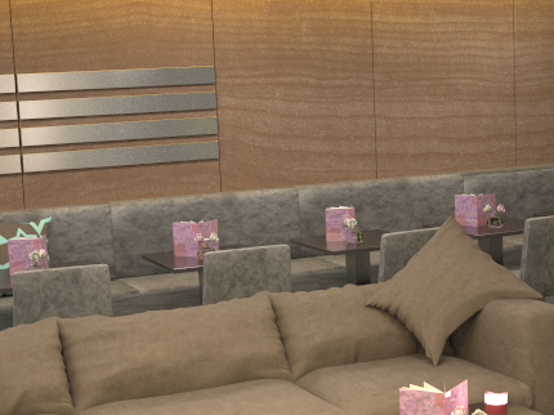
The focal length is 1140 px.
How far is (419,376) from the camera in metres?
3.98

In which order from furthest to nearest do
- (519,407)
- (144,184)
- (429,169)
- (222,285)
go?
(429,169) > (144,184) > (222,285) > (519,407)

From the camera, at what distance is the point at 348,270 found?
221 inches

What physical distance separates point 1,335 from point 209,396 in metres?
0.73

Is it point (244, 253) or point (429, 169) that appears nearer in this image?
point (244, 253)

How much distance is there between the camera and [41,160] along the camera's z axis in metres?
5.85

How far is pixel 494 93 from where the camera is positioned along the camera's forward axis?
22.6 ft

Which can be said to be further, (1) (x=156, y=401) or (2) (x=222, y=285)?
(2) (x=222, y=285)

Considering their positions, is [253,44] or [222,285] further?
[253,44]

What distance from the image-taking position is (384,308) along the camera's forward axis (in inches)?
166

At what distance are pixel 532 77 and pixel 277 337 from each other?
349cm

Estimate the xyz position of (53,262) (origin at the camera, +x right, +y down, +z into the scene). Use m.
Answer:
(-1.13, 0.28, 5.75)

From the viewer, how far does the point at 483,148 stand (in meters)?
6.89

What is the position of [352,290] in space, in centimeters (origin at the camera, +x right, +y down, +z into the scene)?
(29, 31, 431)

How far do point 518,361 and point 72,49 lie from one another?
301 cm

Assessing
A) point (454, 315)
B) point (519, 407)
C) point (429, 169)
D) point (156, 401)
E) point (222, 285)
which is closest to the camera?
point (519, 407)

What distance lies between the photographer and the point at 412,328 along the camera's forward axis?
13.7 ft

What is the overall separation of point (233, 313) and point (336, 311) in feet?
1.29

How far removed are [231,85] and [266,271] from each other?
1.73 metres

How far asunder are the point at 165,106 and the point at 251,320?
7.39 feet

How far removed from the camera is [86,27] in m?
5.89

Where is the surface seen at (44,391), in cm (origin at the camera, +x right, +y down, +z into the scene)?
(-77, 61, 375)

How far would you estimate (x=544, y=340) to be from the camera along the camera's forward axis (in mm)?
3940
